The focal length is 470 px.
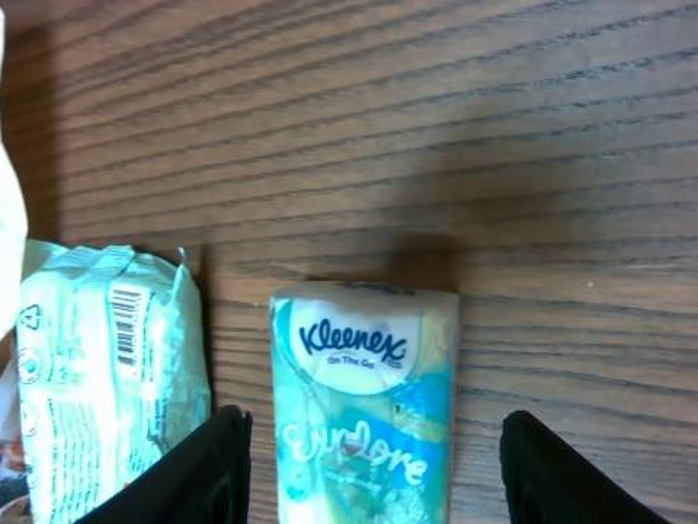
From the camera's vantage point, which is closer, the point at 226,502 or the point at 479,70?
the point at 226,502

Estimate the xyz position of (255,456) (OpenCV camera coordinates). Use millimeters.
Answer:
(-35, 73, 180)

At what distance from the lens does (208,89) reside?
16.0 centimetres

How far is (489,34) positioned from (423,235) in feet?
0.20

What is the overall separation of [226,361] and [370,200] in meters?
0.08

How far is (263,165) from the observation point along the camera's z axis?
0.16 metres

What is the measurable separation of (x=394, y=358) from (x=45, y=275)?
133 mm

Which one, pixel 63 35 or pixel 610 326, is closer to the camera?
pixel 610 326

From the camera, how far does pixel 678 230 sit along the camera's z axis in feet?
0.40

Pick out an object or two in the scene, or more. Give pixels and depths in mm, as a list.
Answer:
- mint-green wrapped packet [111,380]: 163 mm
- small Kleenex tissue pack [362,393]: 124 mm

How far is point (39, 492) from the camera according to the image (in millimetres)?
179

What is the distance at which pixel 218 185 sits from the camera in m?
0.17

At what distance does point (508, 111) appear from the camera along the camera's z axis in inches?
5.12

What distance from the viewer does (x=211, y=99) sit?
0.526 ft

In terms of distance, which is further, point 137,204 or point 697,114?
point 137,204

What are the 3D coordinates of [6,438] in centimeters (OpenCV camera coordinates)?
(-12.8, 6.6, 18.7)

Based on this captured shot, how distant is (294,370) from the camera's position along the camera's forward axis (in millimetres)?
130

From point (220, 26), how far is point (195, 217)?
0.06 metres
